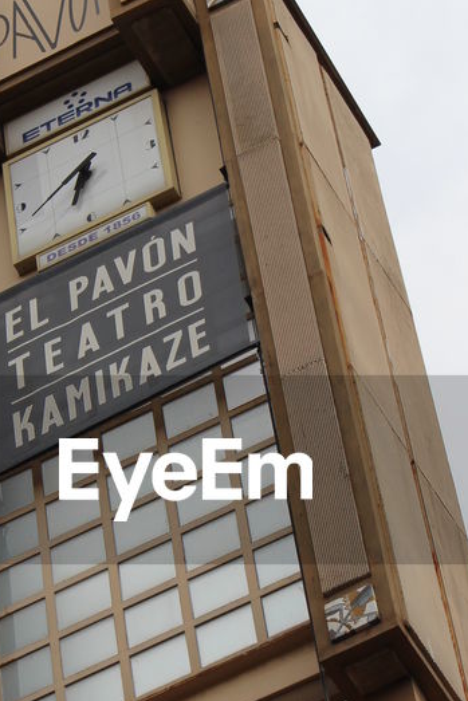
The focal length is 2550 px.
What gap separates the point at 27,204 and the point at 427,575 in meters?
5.38

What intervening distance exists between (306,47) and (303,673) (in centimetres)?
730

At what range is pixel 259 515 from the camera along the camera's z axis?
19.0 meters

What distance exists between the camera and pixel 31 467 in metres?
20.3

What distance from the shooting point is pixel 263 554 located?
61.4ft

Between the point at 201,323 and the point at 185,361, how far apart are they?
36 centimetres

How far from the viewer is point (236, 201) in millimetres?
20444

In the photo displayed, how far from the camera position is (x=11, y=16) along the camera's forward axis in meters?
23.8

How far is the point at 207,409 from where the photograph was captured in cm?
1974

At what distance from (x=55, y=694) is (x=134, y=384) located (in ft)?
8.51

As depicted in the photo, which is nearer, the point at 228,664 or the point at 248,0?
the point at 228,664

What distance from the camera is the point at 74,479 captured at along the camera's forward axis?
19.9 m

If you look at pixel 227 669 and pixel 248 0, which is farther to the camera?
pixel 248 0

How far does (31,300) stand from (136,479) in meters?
2.26

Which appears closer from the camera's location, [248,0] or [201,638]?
[201,638]

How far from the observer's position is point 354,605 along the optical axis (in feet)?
58.0

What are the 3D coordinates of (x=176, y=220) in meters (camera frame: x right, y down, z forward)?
(-0.47, -1.06, 20.83)

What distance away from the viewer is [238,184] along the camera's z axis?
20.5 metres

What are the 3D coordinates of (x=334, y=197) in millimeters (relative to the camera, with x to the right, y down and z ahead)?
(842, -1280, 21534)

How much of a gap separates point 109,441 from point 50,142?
147 inches

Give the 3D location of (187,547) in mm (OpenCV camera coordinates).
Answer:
(-352, 1480, 19137)
